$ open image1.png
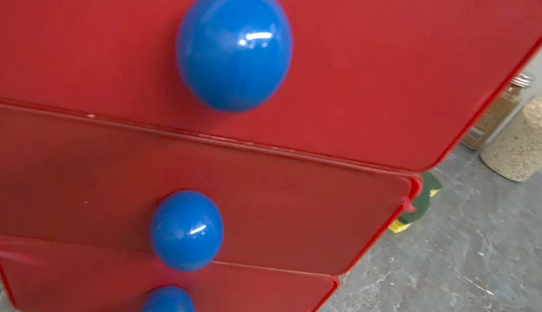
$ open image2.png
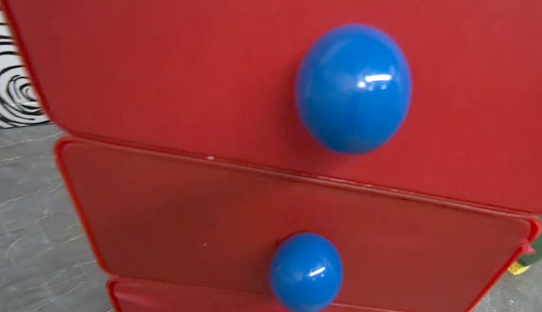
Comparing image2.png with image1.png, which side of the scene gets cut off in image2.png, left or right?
right
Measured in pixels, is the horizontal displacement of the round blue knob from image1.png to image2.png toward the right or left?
right
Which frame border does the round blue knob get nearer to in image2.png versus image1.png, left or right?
right
